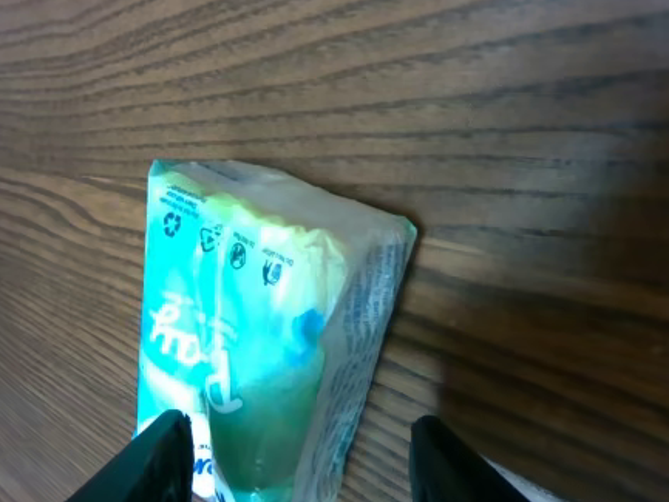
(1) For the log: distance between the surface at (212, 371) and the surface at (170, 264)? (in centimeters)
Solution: Roughly 2.2 centimeters.
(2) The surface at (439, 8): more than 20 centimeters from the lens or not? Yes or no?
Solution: No
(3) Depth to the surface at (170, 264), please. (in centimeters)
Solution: 9.7 centimeters, roughly.
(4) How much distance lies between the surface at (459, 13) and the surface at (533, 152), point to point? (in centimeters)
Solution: roughly 2.8 centimeters
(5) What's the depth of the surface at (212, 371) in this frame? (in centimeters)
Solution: Approximately 9.3 centimeters.
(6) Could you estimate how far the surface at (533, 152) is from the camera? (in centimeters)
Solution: Around 8.7 centimeters.
